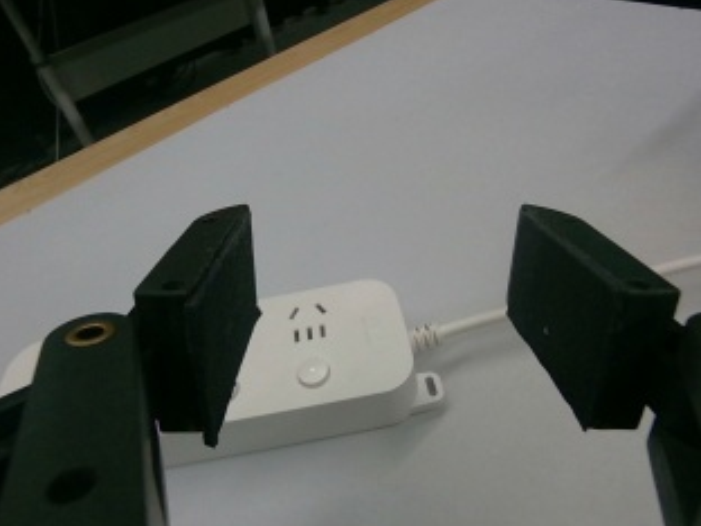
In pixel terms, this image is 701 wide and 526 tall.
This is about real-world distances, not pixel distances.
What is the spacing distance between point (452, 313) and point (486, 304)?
0.02 metres

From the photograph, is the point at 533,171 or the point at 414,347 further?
the point at 533,171

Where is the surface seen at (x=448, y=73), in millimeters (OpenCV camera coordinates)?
(95, -185, 474)

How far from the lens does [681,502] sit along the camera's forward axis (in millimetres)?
66

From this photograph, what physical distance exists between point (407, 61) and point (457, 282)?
0.31 m

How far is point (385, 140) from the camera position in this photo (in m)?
0.40

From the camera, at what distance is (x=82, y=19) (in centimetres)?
146.6

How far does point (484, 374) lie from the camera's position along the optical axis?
0.803 feet

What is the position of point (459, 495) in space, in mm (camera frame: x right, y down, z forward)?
(46, 99, 206)

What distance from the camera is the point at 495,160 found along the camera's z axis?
0.36 metres

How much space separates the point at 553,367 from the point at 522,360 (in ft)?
0.53

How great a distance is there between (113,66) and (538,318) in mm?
1617

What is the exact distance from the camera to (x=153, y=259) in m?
0.34

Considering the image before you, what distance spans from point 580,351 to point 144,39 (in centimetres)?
165.1

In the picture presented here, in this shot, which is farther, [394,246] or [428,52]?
[428,52]

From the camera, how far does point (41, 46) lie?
1378 millimetres

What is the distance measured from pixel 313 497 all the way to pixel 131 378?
17.5cm

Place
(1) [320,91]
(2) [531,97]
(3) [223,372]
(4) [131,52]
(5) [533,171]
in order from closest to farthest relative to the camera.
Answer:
(3) [223,372], (5) [533,171], (2) [531,97], (1) [320,91], (4) [131,52]

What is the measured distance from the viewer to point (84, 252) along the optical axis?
35.5 cm

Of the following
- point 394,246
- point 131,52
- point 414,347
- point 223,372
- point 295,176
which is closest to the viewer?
point 223,372

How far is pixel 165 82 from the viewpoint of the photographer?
165.1 cm

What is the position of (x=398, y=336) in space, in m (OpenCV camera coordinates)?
(0.023, 0.034, 0.230)

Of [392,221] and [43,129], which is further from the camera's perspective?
[43,129]
